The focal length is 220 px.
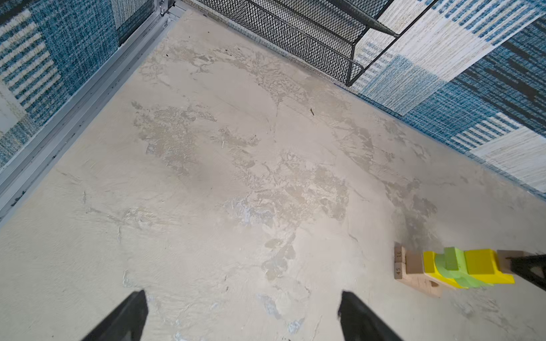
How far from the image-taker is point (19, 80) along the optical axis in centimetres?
23.4

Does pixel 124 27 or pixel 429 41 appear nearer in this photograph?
pixel 124 27

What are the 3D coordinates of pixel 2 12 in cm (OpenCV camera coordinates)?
(-28.4, -15.6, 18.8)

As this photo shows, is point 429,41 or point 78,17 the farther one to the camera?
point 429,41

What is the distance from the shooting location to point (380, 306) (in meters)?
0.374

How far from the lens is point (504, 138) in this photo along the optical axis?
0.619 m

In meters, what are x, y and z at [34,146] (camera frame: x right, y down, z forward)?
(-0.347, -0.032, 0.280)

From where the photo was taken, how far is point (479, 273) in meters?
0.332

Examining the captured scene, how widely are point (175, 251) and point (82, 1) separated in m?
0.358

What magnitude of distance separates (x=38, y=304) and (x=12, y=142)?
0.211m

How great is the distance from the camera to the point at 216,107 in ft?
1.258

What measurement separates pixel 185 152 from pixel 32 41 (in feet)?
0.744

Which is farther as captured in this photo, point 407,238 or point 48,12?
point 407,238

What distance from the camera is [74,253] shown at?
0.231m

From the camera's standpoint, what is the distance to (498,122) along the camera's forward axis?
23.19 inches

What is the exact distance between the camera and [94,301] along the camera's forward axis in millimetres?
226

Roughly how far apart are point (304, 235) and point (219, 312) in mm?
158
